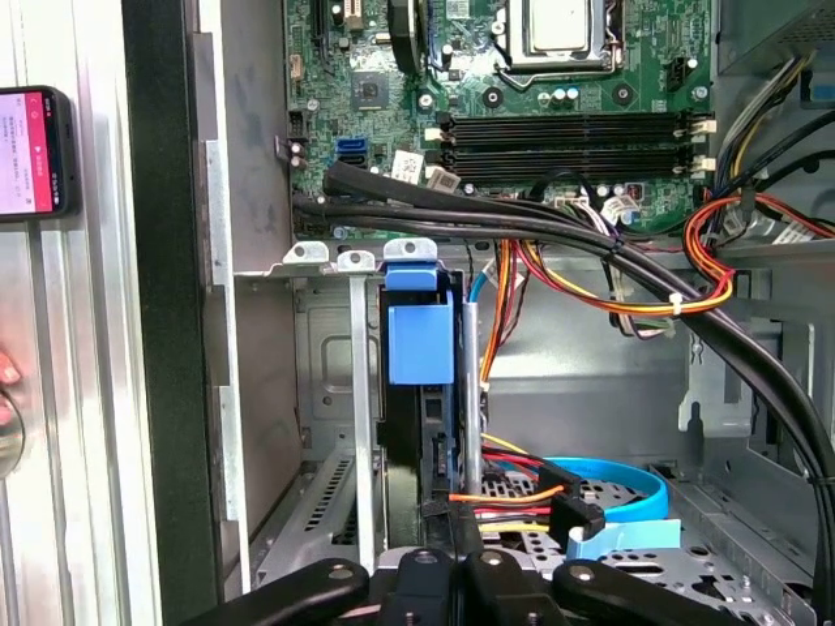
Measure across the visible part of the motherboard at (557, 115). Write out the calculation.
Real size: about 23.7 cm
Endpoints: (290, 115), (709, 115)
Size in the image = 709 - 290 = 419 px
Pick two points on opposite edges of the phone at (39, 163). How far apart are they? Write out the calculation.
Real size: about 8.0 cm
Endpoints: (39, 86), (39, 218)
Size in the image = 218 - 86 = 132 px
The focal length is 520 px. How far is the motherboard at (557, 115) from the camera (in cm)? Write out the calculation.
Distance from the camera = focal length * real size / size in the image = 520 * 23.7 / 419 = 29.4 cm
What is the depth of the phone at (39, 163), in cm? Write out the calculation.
Distance from the camera = focal length * real size / size in the image = 520 * 8.0 / 132 = 31.5 cm
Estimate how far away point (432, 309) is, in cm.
16.9
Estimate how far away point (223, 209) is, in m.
0.160
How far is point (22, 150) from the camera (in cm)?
31.8
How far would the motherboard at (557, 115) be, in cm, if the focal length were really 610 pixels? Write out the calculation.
Distance from the camera = focal length * real size / size in the image = 610 * 23.7 / 419 = 34.5 cm
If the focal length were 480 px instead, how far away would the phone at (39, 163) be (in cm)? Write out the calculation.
Distance from the camera = focal length * real size / size in the image = 480 * 8.0 / 132 = 29.1 cm
